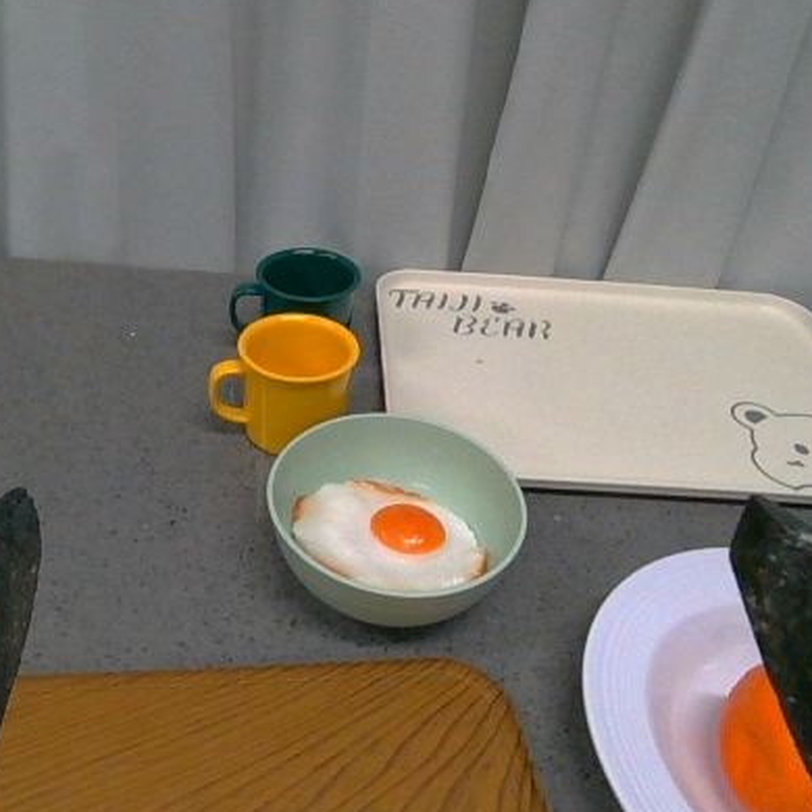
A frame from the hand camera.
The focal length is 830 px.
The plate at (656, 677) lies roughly 13.8 inches from the fingertips.
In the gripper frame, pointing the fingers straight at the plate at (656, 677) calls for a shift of 6.2 inches right and 9.9 inches down.
